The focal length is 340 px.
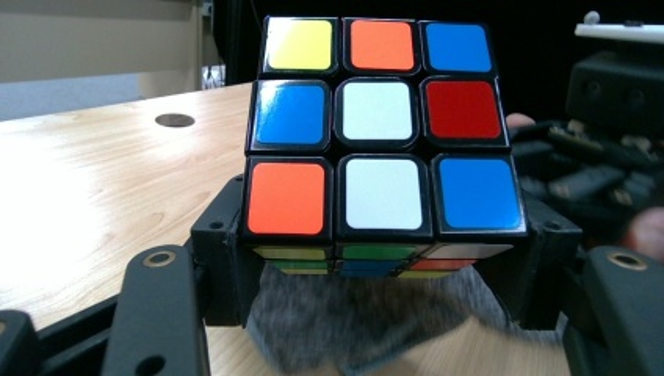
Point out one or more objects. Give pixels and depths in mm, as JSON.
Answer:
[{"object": "cube", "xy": [382, 130], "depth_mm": 76}]

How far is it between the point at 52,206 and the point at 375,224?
0.312 meters

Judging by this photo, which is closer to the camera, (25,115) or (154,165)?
(154,165)

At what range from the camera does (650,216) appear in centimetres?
13.1

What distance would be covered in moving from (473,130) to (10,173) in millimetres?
386

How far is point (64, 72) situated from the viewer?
1.299 meters

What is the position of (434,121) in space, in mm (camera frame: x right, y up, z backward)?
(23, 15, -75)

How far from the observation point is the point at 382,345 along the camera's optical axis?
0.200 m

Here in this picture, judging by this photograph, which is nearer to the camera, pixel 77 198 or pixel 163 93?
pixel 77 198

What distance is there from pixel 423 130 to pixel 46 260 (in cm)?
27.0

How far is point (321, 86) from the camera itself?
7.9 centimetres

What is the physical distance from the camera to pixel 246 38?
1.418 meters

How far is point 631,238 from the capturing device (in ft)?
0.429

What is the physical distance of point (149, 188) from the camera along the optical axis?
31.7 centimetres

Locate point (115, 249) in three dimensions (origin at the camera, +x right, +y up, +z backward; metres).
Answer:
(-0.159, -0.045, -0.247)

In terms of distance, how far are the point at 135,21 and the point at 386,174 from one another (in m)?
1.761

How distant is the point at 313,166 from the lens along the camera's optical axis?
7.4 centimetres

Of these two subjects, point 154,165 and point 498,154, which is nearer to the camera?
point 498,154
